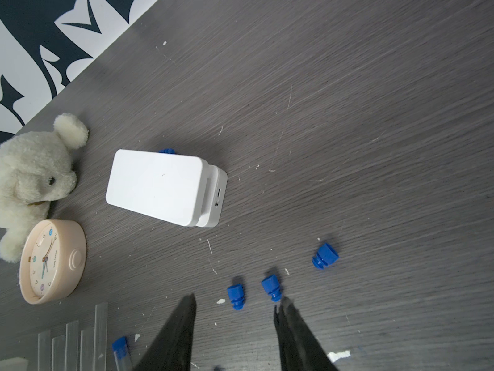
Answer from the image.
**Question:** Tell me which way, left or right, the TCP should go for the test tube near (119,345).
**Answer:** Left.

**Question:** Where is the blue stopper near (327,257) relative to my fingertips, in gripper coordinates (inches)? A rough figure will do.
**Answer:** Right 3 inches / down 2 inches / forward 3 inches.

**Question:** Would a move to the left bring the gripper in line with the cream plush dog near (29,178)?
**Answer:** Yes.

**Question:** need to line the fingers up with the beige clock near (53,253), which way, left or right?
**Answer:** Left.

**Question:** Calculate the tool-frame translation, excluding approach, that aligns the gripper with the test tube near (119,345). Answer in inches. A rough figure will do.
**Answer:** Left 6 inches / down 8 inches.

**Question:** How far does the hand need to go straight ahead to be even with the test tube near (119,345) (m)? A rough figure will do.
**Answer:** 0.09 meters.

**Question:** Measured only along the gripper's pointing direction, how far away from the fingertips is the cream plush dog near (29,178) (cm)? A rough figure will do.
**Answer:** 23 centimeters.

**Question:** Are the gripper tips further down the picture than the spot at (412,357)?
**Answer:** No.

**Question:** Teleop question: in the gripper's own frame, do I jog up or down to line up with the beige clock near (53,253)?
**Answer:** Down.

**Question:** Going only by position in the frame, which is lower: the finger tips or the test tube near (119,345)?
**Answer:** The test tube near (119,345).

